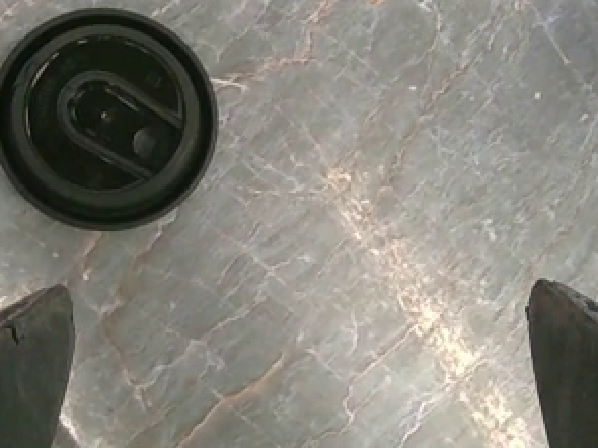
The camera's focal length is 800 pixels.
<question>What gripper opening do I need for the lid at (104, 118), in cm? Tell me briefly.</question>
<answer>I'd say 8.7 centimetres.</answer>
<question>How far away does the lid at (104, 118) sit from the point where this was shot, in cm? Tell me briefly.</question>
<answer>Estimated at 31.0 centimetres.</answer>
